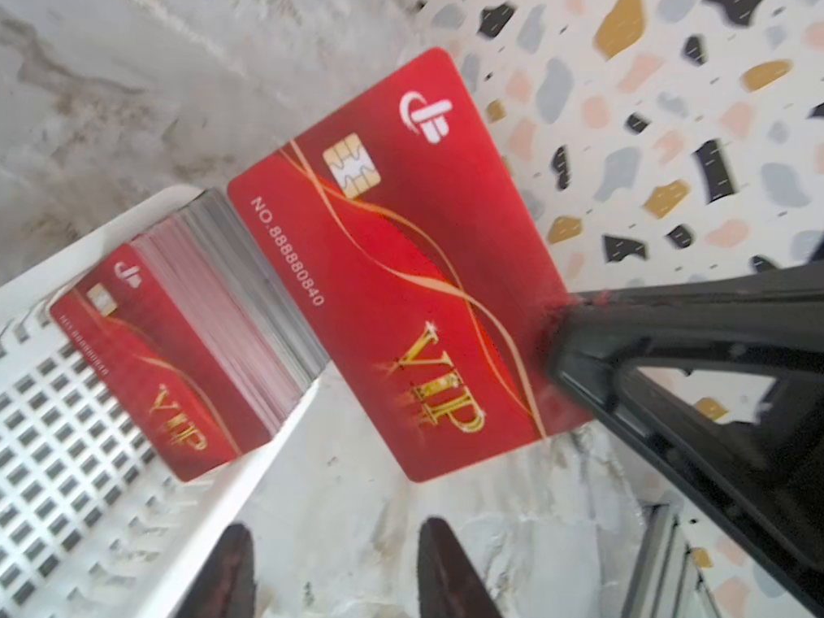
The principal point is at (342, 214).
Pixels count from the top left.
Vector, fingertips to the red credit card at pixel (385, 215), camera axes x right, y forward, z up, millimetres.
Answer:
(10, 18, 55)
